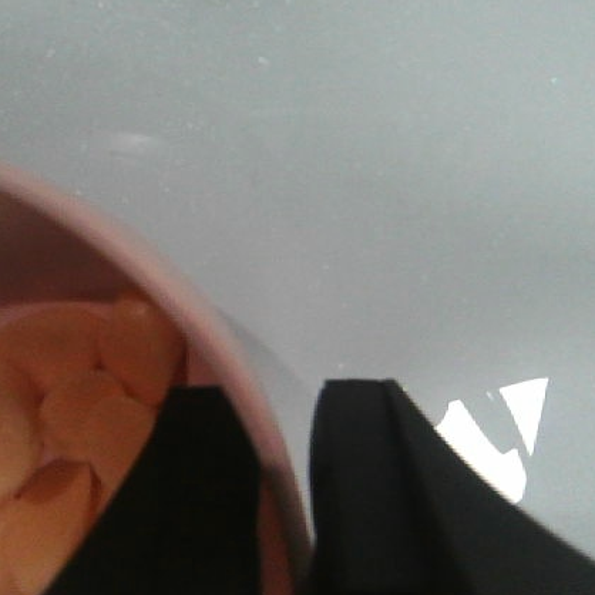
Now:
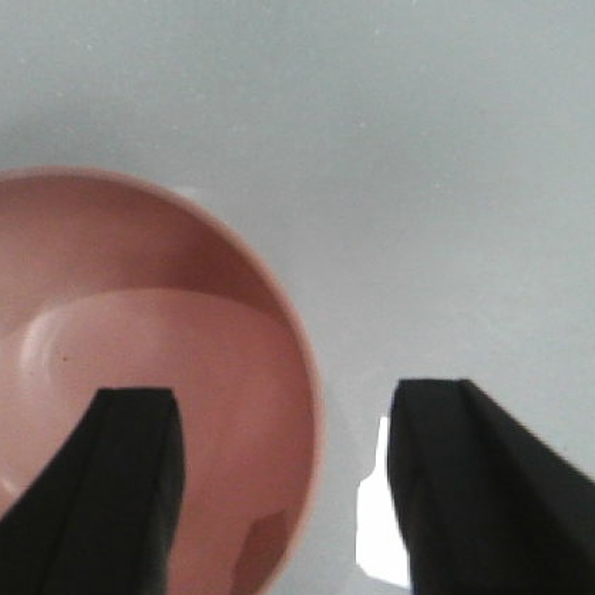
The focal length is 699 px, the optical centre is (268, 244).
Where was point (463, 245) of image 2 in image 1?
[553, 129]
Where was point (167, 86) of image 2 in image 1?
out of view
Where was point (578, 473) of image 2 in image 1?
on the gripper
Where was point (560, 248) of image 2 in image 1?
out of view
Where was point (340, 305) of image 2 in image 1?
[359, 251]
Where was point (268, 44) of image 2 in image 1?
out of view
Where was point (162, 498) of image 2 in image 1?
on the gripper
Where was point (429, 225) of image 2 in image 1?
[493, 102]
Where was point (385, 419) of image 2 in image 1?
[448, 421]
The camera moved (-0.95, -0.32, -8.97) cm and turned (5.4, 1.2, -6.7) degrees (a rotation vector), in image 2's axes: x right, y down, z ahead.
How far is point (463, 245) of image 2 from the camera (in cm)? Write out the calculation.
In image 1: (553, 129)
Lens distortion: small
With the camera's turn undone = (553, 129) rotated by (-5.4, -1.2, 6.7) degrees = (541, 229)
Parallax in x = 541 - 463 = 78 px
Pixels from centre = 541 - 268 = 273 px
Depth = (focal length * move right - pixels from centre * move ahead) / parallax = (699 * (-0.95) - 273 * (-8.97)) / 78 = (-664.05 - (-2448.81)) / 78 = 1784.76 / 78 = 22.9 cm
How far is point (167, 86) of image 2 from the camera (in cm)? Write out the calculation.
In image 1: out of view, so can't triangulate
Estimated depth: about 23.3 cm
